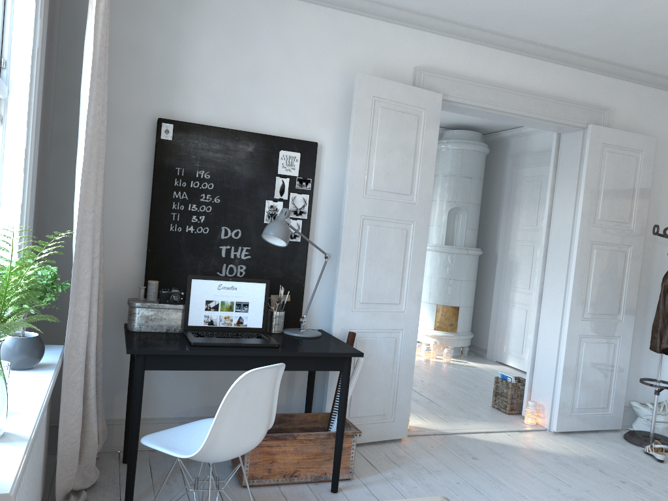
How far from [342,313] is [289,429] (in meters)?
0.76

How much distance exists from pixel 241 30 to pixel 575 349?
3.28 meters

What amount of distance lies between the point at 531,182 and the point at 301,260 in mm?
4013

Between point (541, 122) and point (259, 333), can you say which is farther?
point (541, 122)

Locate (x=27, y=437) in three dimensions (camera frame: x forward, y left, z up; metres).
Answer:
(1.52, 0.80, -0.46)

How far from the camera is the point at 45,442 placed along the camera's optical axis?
2.43 metres

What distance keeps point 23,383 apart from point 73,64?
6.22 feet

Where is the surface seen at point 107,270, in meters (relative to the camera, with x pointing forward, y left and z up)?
(3.25, 1.27, -0.05)

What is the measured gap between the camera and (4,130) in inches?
87.8

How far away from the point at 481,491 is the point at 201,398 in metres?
1.71

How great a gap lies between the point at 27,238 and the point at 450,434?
10.1ft

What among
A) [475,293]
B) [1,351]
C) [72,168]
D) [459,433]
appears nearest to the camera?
[1,351]

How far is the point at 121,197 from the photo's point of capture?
3247 millimetres

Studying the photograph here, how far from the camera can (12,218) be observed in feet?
7.46

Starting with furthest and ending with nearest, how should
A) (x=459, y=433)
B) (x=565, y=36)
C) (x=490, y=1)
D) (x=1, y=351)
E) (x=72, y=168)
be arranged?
(x=459, y=433) > (x=565, y=36) > (x=490, y=1) > (x=72, y=168) > (x=1, y=351)

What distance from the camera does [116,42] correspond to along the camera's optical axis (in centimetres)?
317

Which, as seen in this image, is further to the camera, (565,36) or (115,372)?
(565,36)

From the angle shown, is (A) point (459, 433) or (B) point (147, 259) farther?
(A) point (459, 433)

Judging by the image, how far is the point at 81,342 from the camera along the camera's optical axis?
2485 millimetres

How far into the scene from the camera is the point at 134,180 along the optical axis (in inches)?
128

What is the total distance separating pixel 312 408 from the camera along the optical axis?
3.76 m

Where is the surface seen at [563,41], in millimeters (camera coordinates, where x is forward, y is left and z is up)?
(3965, -1572, 1506)

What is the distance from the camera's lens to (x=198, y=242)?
336 centimetres
